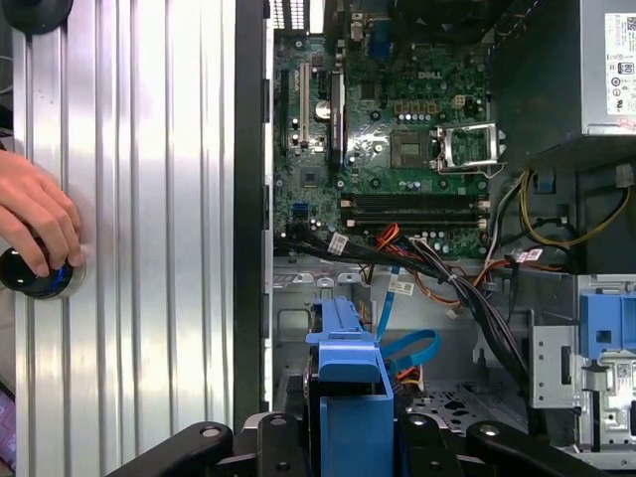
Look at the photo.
Query: Please tell me the depth of the blue carrier at <349, 397> as seen from the camera. Roughly is fine.
Result: 116 millimetres.
Query: what depth is the cage floor at <447, 401> at
Roughly is fine.
Result: Roughly 409 millimetres from the viewpoint.
Query: What is the distance between point <115, 404> and the black knob at <35, 278>, measured point to point? Roughly is fine.
Result: Just about 166 millimetres.
Query: Looking at this photo, would you say point <595, 333> is nearer to the camera than point <226, 387>?
Result: yes
Query: If you stretched a string from the blue carrier at <349, 397> straight to point <126, 46>, how long would it be? Roughly is fine.
Result: Approximately 488 millimetres.
Query: How much distance separates the camera from the black knob at <35, 278>? Roughly is fine.
Result: Close to 392 millimetres.
